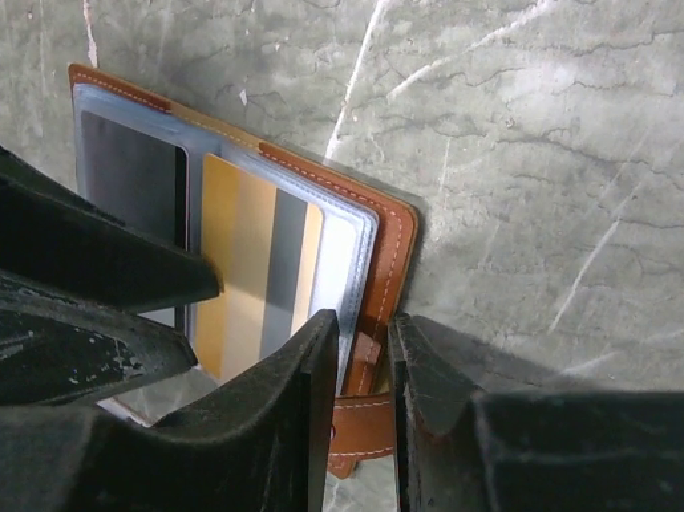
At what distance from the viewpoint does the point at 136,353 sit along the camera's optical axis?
0.15 meters

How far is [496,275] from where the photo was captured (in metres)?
0.13

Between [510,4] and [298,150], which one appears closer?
[510,4]

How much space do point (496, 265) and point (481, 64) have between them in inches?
1.90

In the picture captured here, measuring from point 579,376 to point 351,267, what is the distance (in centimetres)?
6.5

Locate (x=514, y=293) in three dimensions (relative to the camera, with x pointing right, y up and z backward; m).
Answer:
(0.043, -0.009, -0.127)

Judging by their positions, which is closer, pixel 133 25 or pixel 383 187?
pixel 383 187

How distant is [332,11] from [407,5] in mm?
23

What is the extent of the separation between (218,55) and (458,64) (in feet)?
0.27

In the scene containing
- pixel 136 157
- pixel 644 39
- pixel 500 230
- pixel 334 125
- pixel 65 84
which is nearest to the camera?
pixel 644 39

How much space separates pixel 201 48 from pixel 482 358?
5.13 inches

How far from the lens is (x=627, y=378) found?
0.378 ft

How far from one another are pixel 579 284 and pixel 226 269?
0.11m

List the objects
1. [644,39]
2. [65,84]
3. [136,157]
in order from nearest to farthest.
[644,39] < [136,157] < [65,84]

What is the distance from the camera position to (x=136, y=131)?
184 mm

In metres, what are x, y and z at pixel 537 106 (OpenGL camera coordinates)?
(0.043, 0.033, -0.112)

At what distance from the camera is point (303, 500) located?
8.6 cm

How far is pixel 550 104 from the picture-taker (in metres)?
0.11

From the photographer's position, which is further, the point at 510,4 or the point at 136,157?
the point at 136,157

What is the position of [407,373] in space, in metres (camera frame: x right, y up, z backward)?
(0.012, -0.022, -0.097)

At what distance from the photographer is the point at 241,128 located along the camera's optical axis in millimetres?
170

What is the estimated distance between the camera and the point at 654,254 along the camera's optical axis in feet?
0.34

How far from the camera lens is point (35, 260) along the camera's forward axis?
0.18 metres
